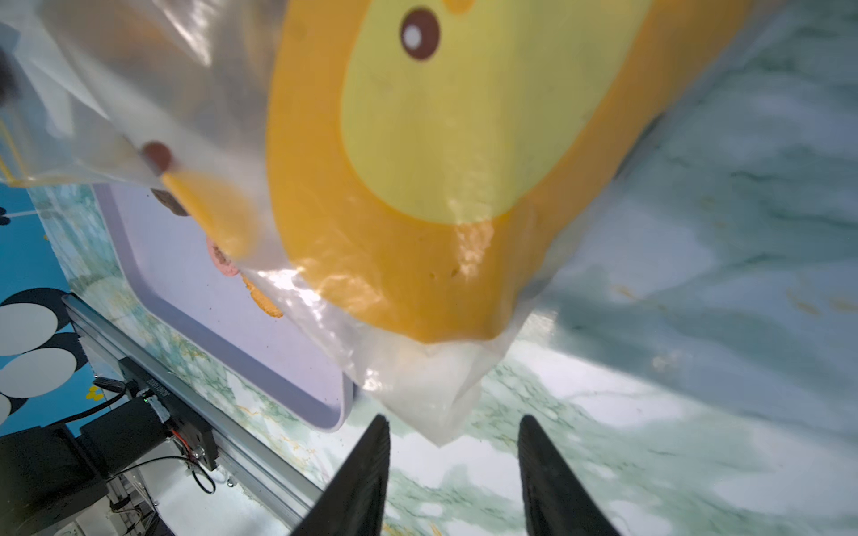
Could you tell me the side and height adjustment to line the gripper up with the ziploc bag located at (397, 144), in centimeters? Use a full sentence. For a straight-on approach to the ziploc bag located at (397, 144), shift the end effector 1.0 centimeters to the left and 8.1 centimeters up.
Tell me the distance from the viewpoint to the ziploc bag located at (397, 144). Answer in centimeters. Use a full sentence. The distance from the camera to the ziploc bag located at (397, 144) is 6.0 centimeters.
